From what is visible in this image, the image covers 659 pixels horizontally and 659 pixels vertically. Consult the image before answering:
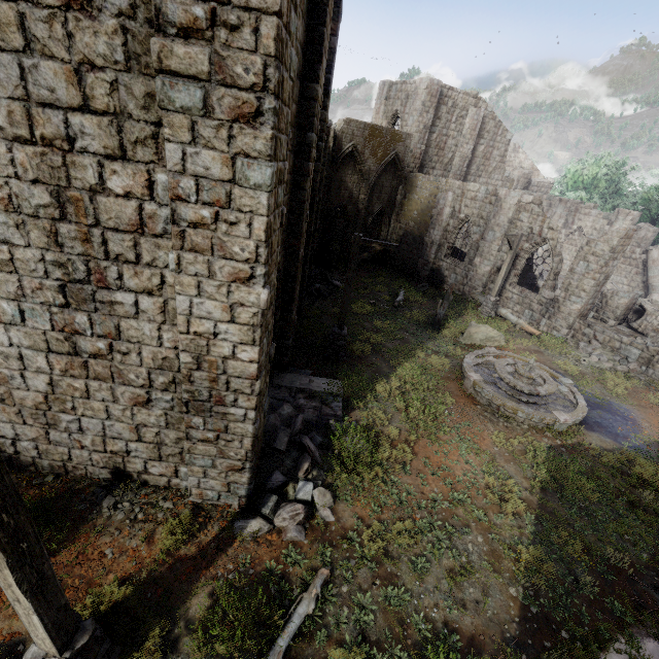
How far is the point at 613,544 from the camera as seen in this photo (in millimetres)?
7344

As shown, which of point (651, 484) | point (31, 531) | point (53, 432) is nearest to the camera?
point (31, 531)

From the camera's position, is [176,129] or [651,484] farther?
[651,484]

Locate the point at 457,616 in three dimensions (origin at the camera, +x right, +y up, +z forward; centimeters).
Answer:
(226, -505, 580)

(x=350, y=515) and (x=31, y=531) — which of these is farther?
(x=350, y=515)

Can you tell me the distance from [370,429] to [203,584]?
5.31 meters

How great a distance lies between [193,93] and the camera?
369 cm

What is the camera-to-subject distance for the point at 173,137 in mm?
3934

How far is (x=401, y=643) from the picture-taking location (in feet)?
17.7

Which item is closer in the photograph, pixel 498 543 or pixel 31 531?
pixel 31 531

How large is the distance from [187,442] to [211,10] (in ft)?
20.7

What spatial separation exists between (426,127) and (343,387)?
22.6 m

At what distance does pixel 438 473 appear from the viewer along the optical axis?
839cm

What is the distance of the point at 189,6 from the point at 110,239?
304 centimetres

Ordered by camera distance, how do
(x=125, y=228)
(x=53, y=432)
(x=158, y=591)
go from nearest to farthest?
1. (x=125, y=228)
2. (x=158, y=591)
3. (x=53, y=432)

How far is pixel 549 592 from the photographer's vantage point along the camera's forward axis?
627 centimetres

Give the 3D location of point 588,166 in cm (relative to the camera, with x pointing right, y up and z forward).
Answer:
(3023, 1905, 3847)

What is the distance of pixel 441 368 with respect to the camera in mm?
13164

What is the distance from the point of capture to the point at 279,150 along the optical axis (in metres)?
4.42

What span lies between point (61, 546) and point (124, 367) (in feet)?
11.2

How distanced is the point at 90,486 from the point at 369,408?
287 inches

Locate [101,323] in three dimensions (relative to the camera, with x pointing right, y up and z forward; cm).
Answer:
(-380, 9, 549)

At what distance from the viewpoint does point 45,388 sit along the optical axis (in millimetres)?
6195
